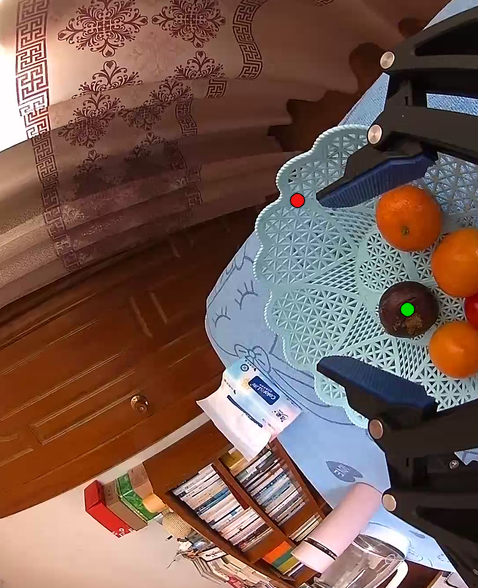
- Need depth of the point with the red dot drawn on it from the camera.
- 16.6 cm
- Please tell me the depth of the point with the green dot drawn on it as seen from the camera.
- 14.6 cm
